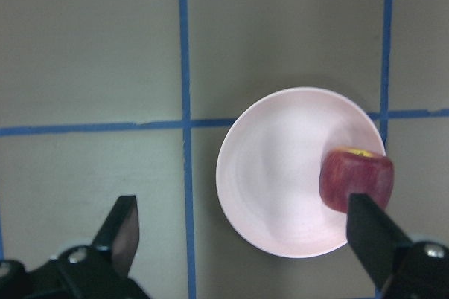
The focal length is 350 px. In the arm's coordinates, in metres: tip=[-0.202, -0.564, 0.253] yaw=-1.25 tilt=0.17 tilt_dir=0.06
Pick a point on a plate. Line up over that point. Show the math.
Plate: at (275, 146)
Going straight down, the gripper lands at: (223, 144)
Offset right in the picture ≈ 0.064 m
Offset up in the picture ≈ -0.005 m
Picture right, in the arm's axes = (cos(yaw), sin(yaw)) = (cos(-1.25), sin(-1.25)) = (0.315, -0.949)
Picture up, in the arm's axes = (-sin(yaw), cos(yaw)) = (0.949, 0.315)
Move = offset right × picture right + offset up × picture up = 0.064 × (0.315, -0.949) + (-0.005) × (0.949, 0.315) = (0.015, -0.062) m
Target = tip + move = (-0.202, -0.564) + (0.015, -0.062) = (-0.187, -0.626) m
Distance to move = √(0.015² + (-0.062)²) = 0.064 m
Lined up before the move (within 0.02 m)? 0.064 ≥ 0.02, so no
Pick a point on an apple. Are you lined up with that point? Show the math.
Apple: at (352, 170)
Going straight down, the gripper lands at: (223, 144)
Offset right in the picture ≈ 0.130 m
Offset up in the picture ≈ -0.024 m
Picture right, in the arm's axes = (cos(yaw), sin(yaw)) = (cos(-1.25), sin(-1.25)) = (0.315, -0.949)
Picture up, in the arm's axes = (-sin(yaw), cos(yaw)) = (0.949, 0.315)
Move = offset right × picture right + offset up × picture up = 0.130 × (0.315, -0.949) + (-0.024) × (0.949, 0.315) = (0.018, -0.131) m
Target = tip + move = (-0.202, -0.564) + (0.018, -0.131) = (-0.184, -0.695) m
Distance to move = √(0.018² + (-0.131)²) = 0.132 m
Lined up (within 0.02 m)? 0.132 ≥ 0.02, so no
